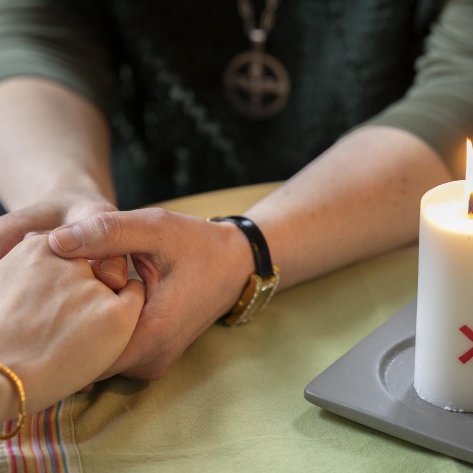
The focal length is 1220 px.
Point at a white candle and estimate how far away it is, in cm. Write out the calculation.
Pixel: (466, 295)
Edge pixels: (464, 411), (469, 140)
Size in the image = sqrt((469 - 464)^2 + (411 - 140)^2) = 271 px
Physical size ≈ 15.0 cm
Distance = focal length * physical size / size in the image = 1220 * 15.0 / 271 = 67.5 cm
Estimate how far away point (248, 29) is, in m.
1.146
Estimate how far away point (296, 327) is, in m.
0.816
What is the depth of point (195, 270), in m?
0.791
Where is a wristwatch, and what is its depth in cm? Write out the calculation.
Pixel: (257, 279)
Edge pixels: (253, 222), (253, 318)
Size in the image = 318 - 222 = 96 px
Physical size ≈ 6.5 cm
Distance = focal length * physical size / size in the image = 1220 * 6.5 / 96 = 82.6 cm
